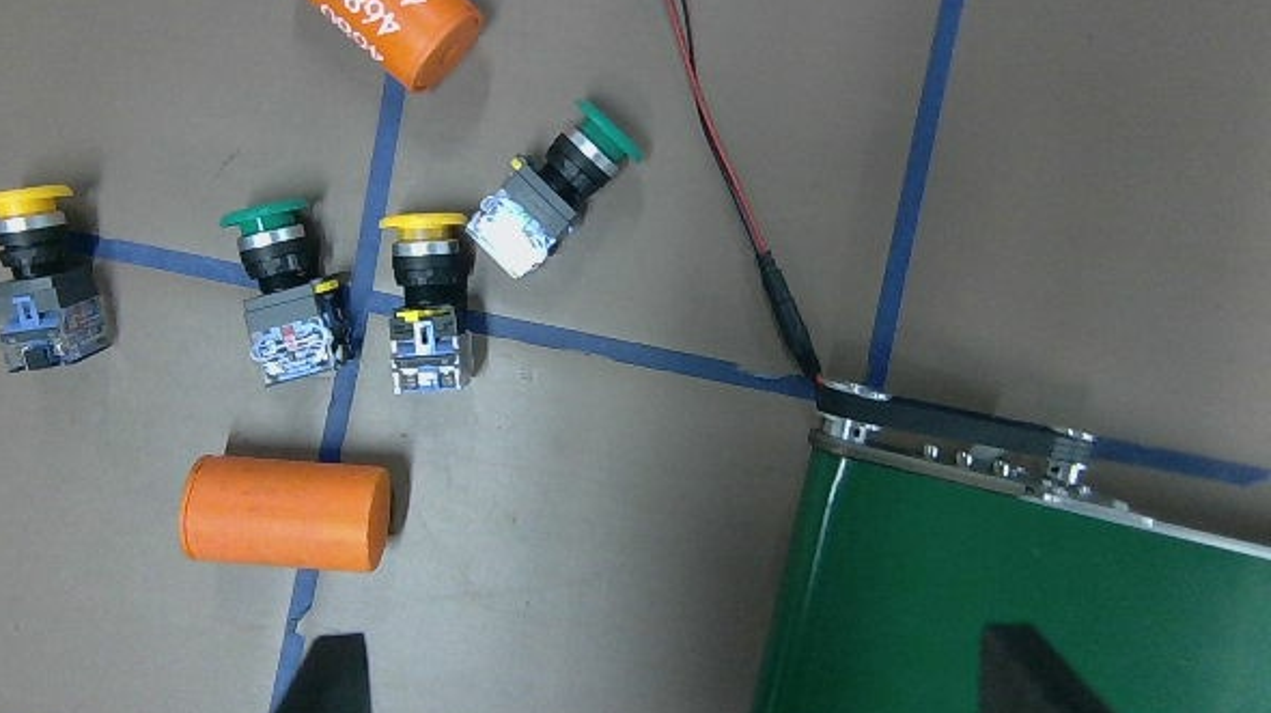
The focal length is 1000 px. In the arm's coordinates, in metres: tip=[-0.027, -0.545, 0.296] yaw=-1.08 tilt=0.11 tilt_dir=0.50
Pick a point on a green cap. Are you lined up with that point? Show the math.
Green cap: pixel (597, 128)
Spot straight below the gripper: (621, 417)
Error right in the picture ≈ -0.008 m
Error up in the picture ≈ 0.128 m
Picture right, in the arm's axes = (cos(yaw), sin(yaw)) = (cos(-1.08), sin(-1.08)) = (0.471, -0.882)
Picture up, in the arm's axes = (-sin(yaw), cos(yaw)) = (0.882, 0.471)
Move = error right × picture right + error up × picture up = -0.008 × (0.471, -0.882) + 0.128 × (0.882, 0.471) = (0.109, 0.067) m
Target = tip + move = (-0.027, -0.545) + (0.109, 0.067) = (0.082, -0.478) m
Length of the move = √(0.109² + 0.067²) = 0.128 m
Lined up (within 0.02 m)? 0.128 ≥ 0.02, so no
